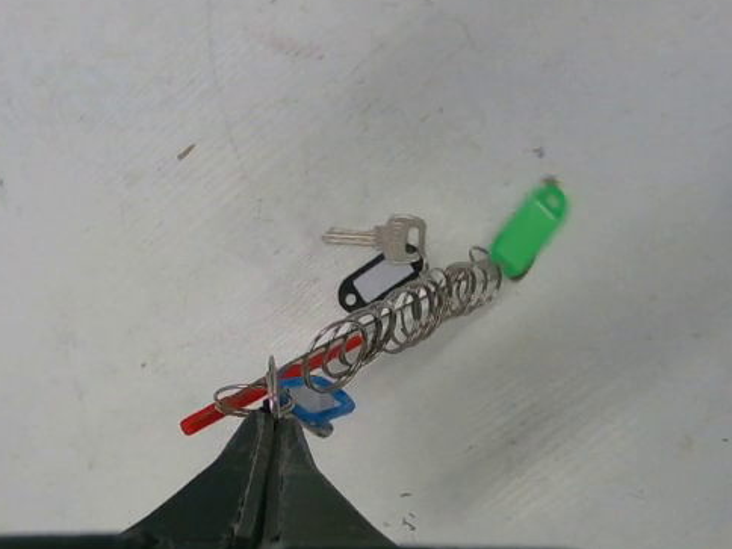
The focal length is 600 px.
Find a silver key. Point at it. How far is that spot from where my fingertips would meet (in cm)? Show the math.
Where the fingertips would meet: pixel (274, 427), depth ~ 14.9 cm
Silver key: pixel (390, 238), depth ~ 30.8 cm
Forward = object depth - fingertip depth = 30.8 - 14.9 = 15.9 cm
Right of the fingertips ~ 5.5 cm
Down from the fingertips ~ -8.0 cm
Total distance = sqrt(forward**2 + right**2 + down**2) = sqrt(15.9**2 + 5.5**2 + (-8.0)**2) = 18.6 cm
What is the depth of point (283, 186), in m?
0.320
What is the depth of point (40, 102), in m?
0.350
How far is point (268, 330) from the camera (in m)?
0.329
